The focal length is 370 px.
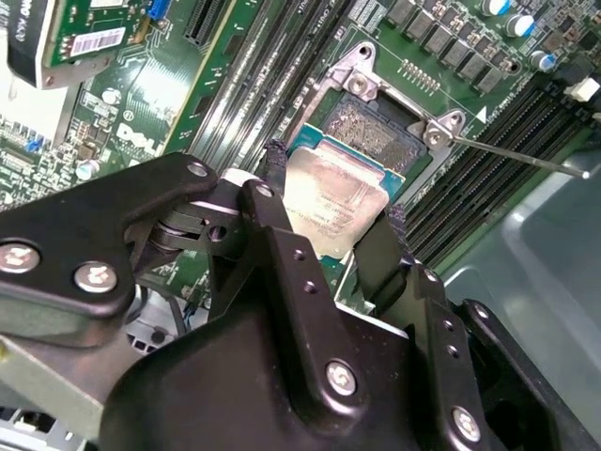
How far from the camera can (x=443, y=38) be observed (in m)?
0.159

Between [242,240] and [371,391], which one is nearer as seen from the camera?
[371,391]

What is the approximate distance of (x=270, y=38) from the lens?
0.538ft

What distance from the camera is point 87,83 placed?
0.180 meters

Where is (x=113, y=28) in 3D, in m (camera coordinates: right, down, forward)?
(-0.066, -0.069, 0.131)

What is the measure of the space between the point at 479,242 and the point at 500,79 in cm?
9.2

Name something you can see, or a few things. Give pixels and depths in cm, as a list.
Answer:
- cpu [329,203]: 14.5 cm
- thin locking lever [516,155]: 14.4 cm

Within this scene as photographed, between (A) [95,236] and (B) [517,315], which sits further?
(B) [517,315]

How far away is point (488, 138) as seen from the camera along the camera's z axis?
0.182m

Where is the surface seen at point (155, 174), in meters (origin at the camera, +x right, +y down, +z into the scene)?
(-0.036, -0.012, 0.093)

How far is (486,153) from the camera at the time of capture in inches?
7.48

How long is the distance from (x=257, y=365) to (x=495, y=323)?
8.1 centimetres

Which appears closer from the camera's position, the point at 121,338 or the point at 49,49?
the point at 121,338

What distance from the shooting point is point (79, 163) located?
201mm

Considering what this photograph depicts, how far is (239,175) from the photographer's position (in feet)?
0.404

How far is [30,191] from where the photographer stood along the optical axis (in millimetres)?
213

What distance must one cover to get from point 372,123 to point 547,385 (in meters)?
0.130

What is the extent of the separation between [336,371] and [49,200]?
6.1 centimetres
